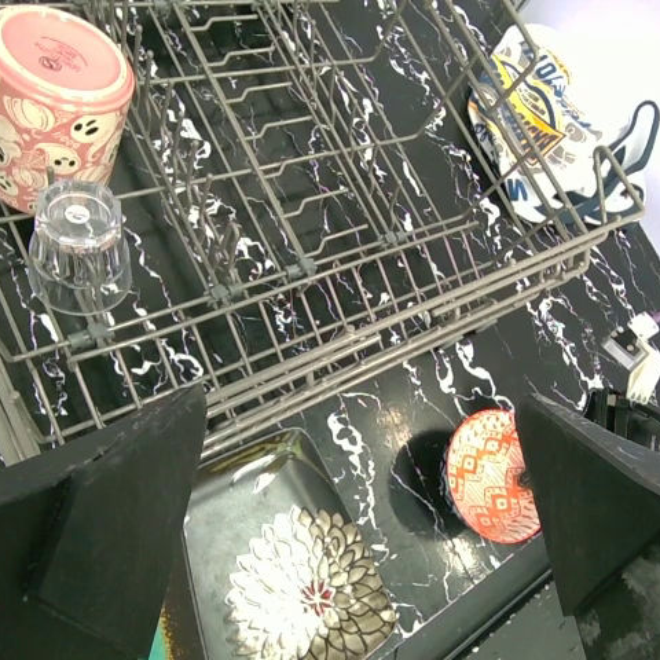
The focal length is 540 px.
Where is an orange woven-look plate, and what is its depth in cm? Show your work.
Location: (486, 461)
Endpoints: (472, 416), (503, 542)
Size in pixels = sqrt((503 - 472)**2 + (542 - 416)**2) = 130 px
Actual size ~ 11.2 cm
Distance from the camera = focal length * actual size / size in pixels = 540 * 11.2 / 130 = 46.5 cm
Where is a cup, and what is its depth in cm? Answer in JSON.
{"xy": [55, 81], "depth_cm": 32.3}
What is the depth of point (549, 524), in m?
0.124
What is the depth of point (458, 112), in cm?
70.7
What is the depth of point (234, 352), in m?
0.481
